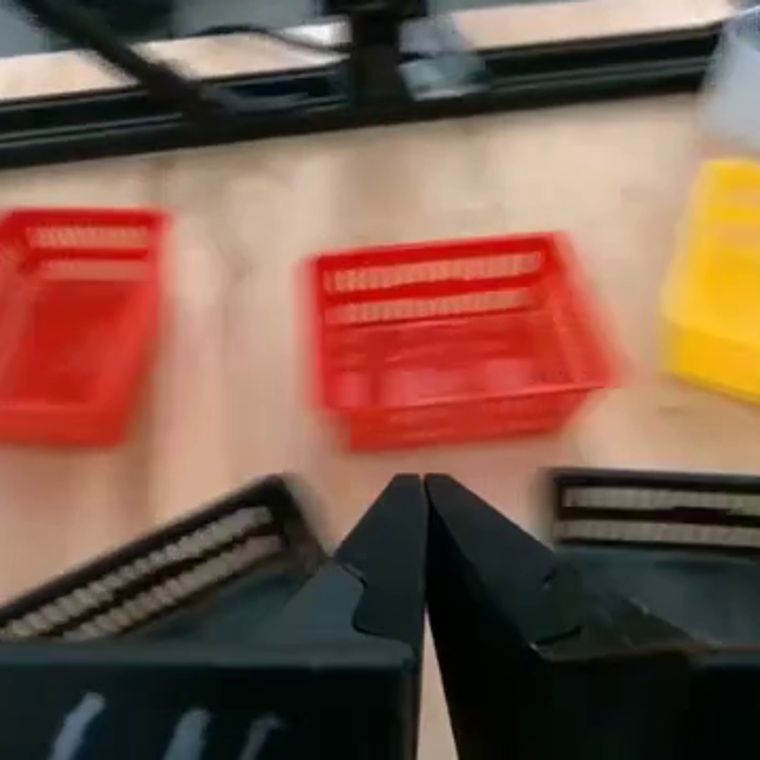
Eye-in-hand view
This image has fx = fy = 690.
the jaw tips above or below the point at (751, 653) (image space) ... above
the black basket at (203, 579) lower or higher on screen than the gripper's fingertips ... lower
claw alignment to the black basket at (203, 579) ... 80 mm to the left; 141 mm down
